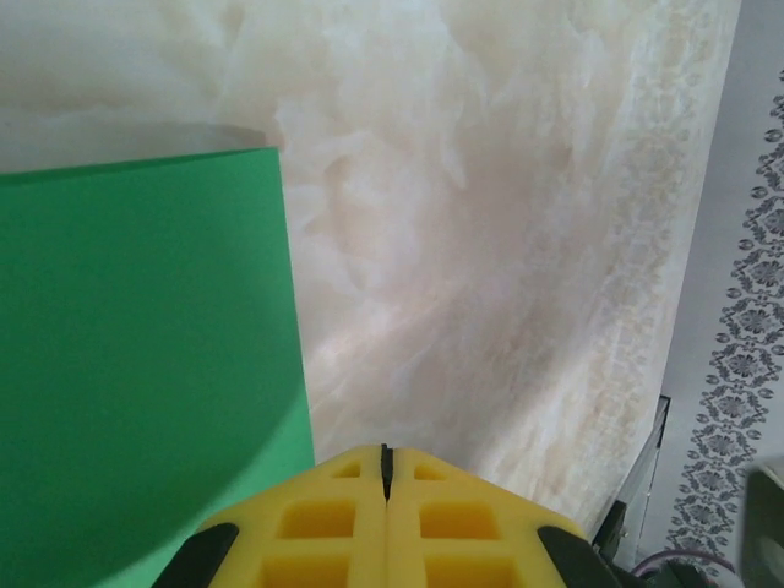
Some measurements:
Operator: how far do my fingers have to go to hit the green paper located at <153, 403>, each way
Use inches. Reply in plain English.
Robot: In gripper coordinates, the offset from the fingertips to the green paper located at <153, 403> is 1.5 in left, 0.8 in up and 0.2 in back.
